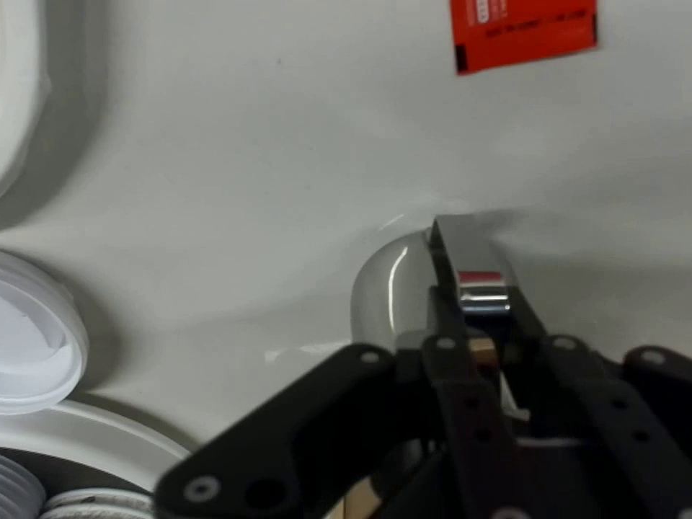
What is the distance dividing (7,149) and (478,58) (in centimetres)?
16.7

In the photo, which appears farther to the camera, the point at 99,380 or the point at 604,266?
the point at 99,380

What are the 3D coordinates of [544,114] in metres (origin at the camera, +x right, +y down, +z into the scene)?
(0.076, -0.055, 0.199)

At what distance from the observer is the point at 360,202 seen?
221 millimetres

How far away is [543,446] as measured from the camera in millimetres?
93

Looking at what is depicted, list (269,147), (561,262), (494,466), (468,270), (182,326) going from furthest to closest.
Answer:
(182,326) → (561,262) → (269,147) → (468,270) → (494,466)

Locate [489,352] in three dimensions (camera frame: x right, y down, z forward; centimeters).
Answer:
(3.7, 2.4, 13.4)

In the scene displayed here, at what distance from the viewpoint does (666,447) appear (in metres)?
0.082

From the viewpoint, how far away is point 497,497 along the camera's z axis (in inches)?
2.81

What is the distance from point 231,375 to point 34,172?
0.426ft

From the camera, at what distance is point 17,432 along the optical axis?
0.259m

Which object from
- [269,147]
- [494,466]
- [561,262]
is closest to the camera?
[494,466]

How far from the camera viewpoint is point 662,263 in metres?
0.236

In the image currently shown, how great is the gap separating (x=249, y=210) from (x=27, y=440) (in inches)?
6.14

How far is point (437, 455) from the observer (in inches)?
3.61

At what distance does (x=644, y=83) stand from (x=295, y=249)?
0.152 metres

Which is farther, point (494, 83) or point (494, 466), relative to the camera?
point (494, 83)

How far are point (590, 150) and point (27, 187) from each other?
22.5cm

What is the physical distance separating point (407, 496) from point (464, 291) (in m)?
0.076

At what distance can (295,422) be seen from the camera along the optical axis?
0.098m

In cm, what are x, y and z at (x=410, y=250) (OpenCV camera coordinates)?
(2.7, -0.4, 21.9)

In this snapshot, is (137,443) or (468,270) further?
(137,443)

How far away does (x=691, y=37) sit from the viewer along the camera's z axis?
0.593ft
